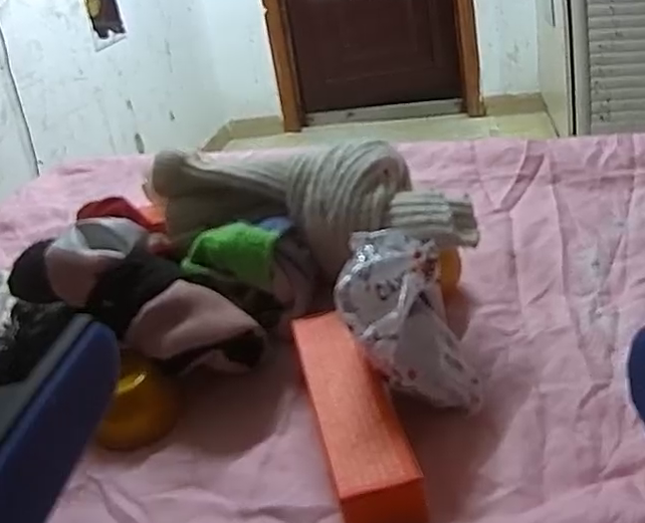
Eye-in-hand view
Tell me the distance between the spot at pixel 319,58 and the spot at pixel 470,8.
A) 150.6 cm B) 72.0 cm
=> B) 72.0 cm
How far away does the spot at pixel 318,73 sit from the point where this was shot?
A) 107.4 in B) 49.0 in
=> A) 107.4 in
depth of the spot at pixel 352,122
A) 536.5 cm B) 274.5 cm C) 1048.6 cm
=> B) 274.5 cm
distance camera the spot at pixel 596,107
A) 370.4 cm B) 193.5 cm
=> B) 193.5 cm
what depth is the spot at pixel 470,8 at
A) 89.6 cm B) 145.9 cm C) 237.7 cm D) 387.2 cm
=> C) 237.7 cm
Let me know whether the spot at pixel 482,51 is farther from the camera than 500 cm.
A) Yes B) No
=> B) No
